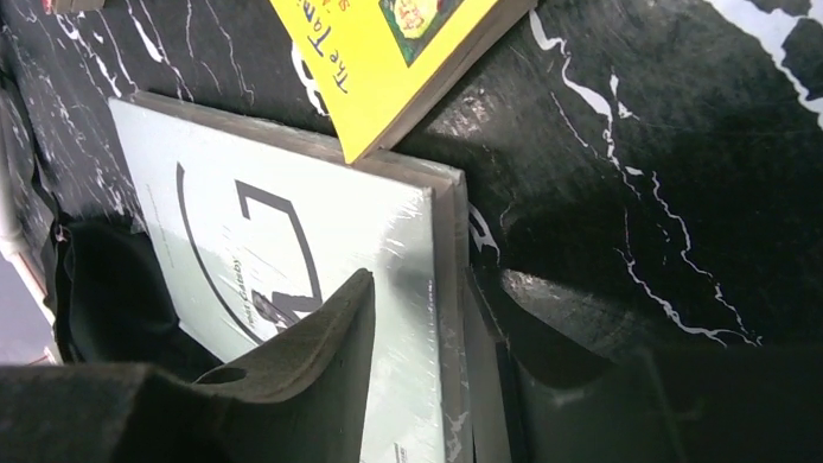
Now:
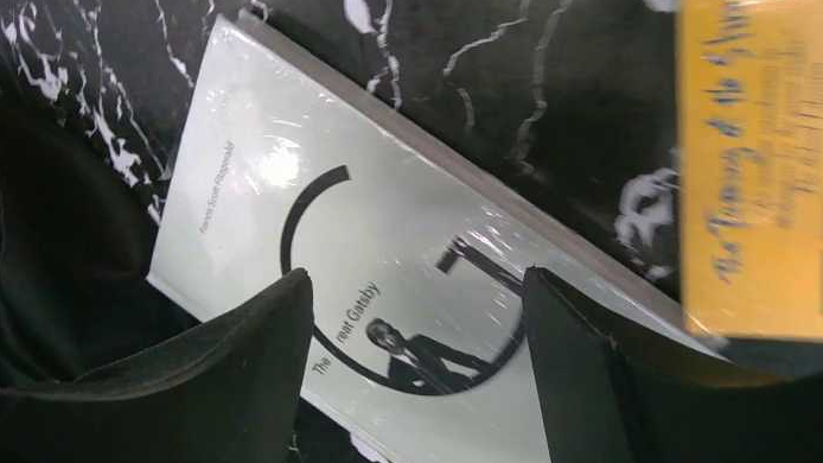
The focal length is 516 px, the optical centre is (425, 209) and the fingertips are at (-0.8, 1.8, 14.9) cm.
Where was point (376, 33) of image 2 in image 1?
[163, 57]
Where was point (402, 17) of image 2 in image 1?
[163, 36]
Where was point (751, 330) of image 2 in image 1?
[381, 127]
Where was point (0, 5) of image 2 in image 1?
[92, 169]
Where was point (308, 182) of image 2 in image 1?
[176, 186]
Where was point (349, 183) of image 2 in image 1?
[186, 173]
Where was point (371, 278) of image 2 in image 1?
[231, 252]
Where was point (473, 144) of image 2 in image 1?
[227, 97]
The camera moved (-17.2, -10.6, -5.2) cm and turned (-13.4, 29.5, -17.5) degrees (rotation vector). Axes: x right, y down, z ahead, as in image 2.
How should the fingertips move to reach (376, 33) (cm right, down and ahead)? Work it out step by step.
In image 1: (163, 57)
Lens distortion: small
Without the rotation = (163, 57) rotated by (13.4, -29.5, 17.5) degrees = (-302, -441)
Disparity in x = -302 − 376 = -678 px
Pixels from centre = -302 − 425 = -727 px
Depth = (focal length × move right − pixels from centre × move ahead) / disparity = (516 × (-17.2) − (-727) × (-5.2)) / (-678) = (-8875.2 − 3780.4) / (-678) = -12655.6 / (-678) = 18.7 cm
Right of the camera = (x − centre x) × depth / focal length = (376 − 425) × 18.7 / 516 = -1.8 cm
Down from the camera = (y − centre y) × depth / focal length = (33 − 209) × 18.7 / 516 = -6.4 cm
From the fingertips = (right, down, depth) − fingertips = (-1.8, -6.4, 18.7) − (-0.8, 1.8, 14.9) = (-1.0, -8.2, 3.8) cm
Between the fingers? no
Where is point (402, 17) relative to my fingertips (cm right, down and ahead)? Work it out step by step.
In image 1: (163, 36)
Lens distortion: small
Without the rotation = (163, 36) rotated by (13.4, -29.5, 17.5) degrees = (-297, -484)
Disparity in x = -297 − 402 = -699 px
Pixels from centre = -297 − 425 = -722 px
Depth = (focal length × move right − pixels from centre × move ahead) / disparity = (516 × (-17.2) − (-722) × (-5.2)) / (-699) = (-8875.2 − 3754.4) / (-699) = -12629.6 / (-699) = 18.1 cm
Right of the camera = (x − centre x) × depth / focal length = (402 − 425) × 18.1 / 516 = -0.8 cm
Down from the camera = (y − centre y) × depth / focal length = (17 − 209) × 18.1 / 516 = -6.7 cm
From the fingertips = (right, down, depth) − fingertips = (-0.8, -6.7, 18.1) − (-0.8, 1.8, 14.9) = (0.0, -8.5, 3.2) cm
Between the fingers? no
